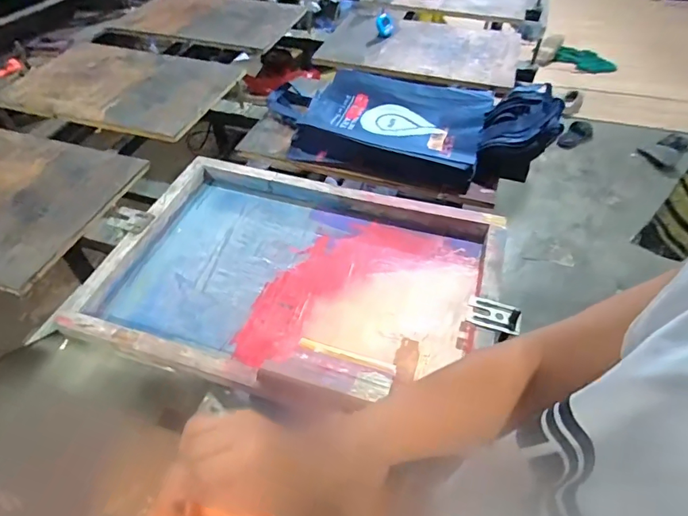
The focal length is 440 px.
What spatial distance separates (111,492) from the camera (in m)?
0.561

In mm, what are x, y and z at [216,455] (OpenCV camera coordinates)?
(-103, 160, 355)

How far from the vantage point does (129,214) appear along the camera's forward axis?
33.43 inches

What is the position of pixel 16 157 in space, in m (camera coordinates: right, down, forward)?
(-0.780, -0.238, 1.031)

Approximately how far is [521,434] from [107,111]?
1.230 metres

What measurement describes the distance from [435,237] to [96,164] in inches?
30.43

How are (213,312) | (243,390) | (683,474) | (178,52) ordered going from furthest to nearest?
(178,52) → (213,312) → (243,390) → (683,474)

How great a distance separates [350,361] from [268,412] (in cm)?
13.8

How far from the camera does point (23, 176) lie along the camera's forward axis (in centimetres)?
96.7

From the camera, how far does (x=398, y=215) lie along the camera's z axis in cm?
87.7

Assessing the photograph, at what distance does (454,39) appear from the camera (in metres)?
1.572

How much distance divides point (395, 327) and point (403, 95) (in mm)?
661

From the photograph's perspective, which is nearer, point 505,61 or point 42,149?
point 42,149

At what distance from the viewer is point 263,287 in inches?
30.37

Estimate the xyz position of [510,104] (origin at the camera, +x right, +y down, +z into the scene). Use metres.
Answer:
(0.369, -0.341, 0.996)

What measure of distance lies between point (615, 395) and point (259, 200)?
2.471 ft

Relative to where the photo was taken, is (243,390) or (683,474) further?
(243,390)

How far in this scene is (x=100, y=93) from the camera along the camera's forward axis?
1225 mm

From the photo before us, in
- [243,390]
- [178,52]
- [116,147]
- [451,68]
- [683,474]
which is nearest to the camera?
[683,474]

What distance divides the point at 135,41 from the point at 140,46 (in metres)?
0.022

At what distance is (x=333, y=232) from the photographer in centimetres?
84.8

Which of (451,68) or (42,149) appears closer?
(42,149)

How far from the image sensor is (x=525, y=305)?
2.133 m
